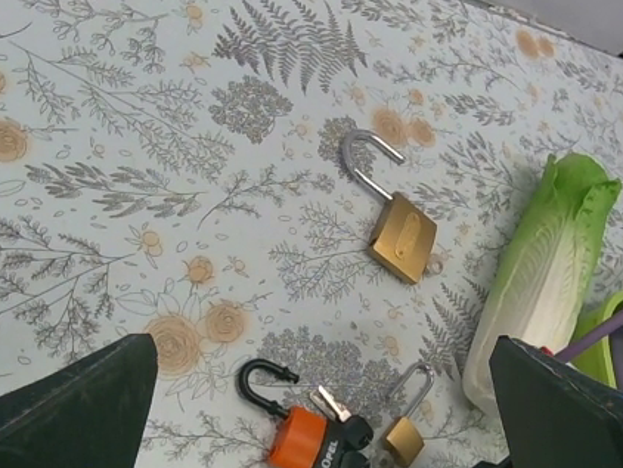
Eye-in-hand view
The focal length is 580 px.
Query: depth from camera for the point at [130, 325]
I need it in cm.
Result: Maybe 35.9 centimeters.
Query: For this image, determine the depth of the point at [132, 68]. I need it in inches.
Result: About 16.6 inches from the camera.
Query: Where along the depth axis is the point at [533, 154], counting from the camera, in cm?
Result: It's 64.7 centimeters away.
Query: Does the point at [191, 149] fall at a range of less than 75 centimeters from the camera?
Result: Yep
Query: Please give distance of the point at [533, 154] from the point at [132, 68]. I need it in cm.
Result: They're about 43.9 centimeters apart.
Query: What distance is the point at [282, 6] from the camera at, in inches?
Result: Roughly 20.4 inches from the viewpoint.
